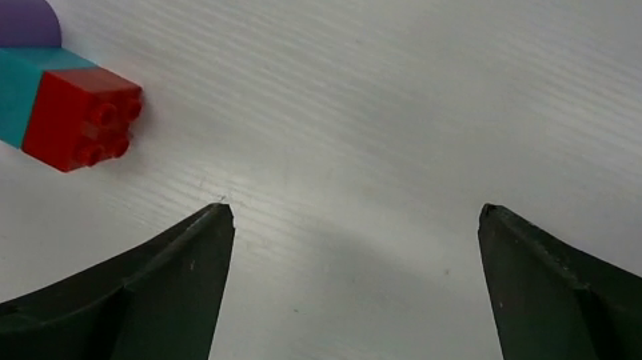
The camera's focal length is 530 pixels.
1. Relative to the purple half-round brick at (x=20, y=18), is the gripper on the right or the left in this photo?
Right
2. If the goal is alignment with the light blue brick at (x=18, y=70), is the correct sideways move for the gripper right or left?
Left
